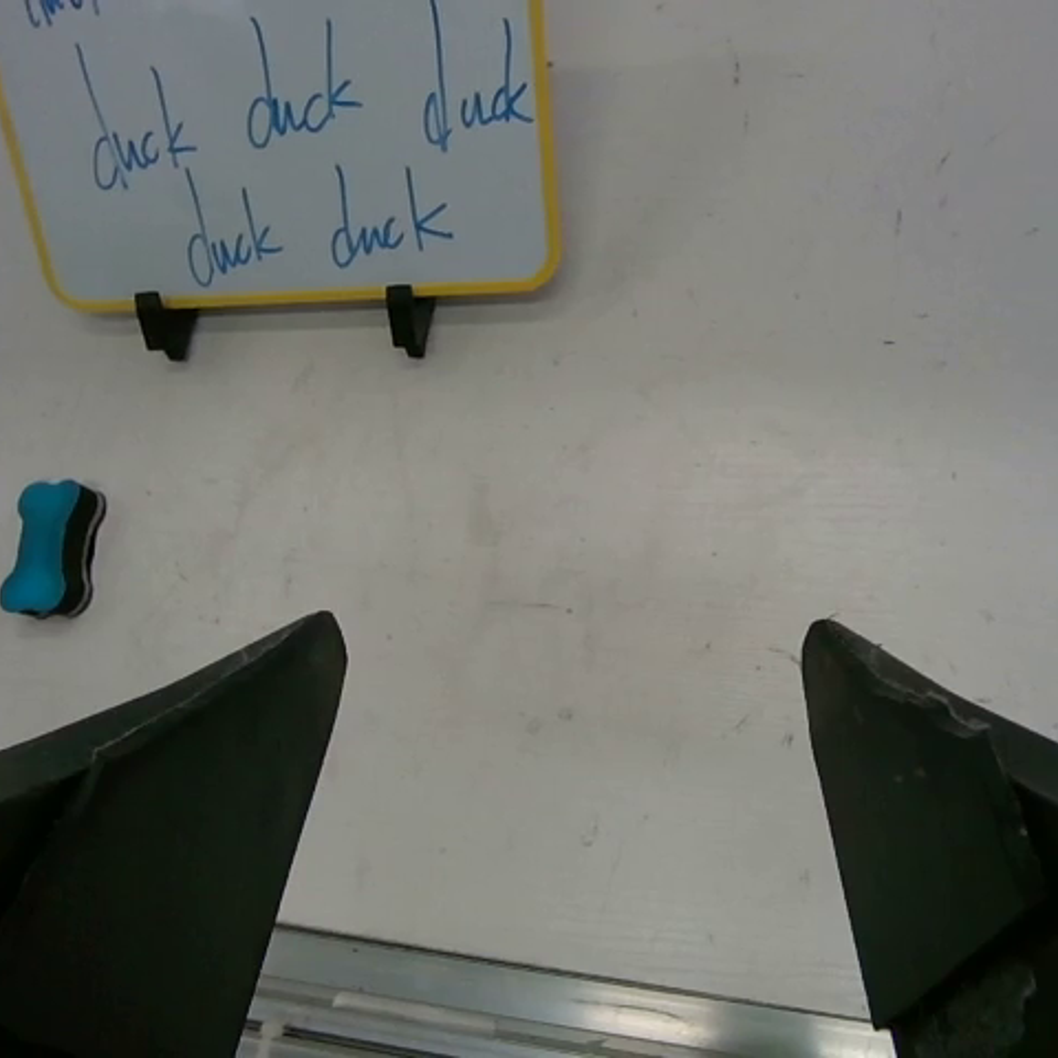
Give me the longest visible dimension of the blue eraser. [mm] Reply in plain English. It measures roughly 73mm.
Any idea how far the blue eraser at [49, 583] is from the board at [250, 153] in mm? Reply in plain English. Best guess: 243mm.
How far does the camera sit from the blue writing at [276, 115] in mm? Reply in plain English. Its depth is about 424mm.
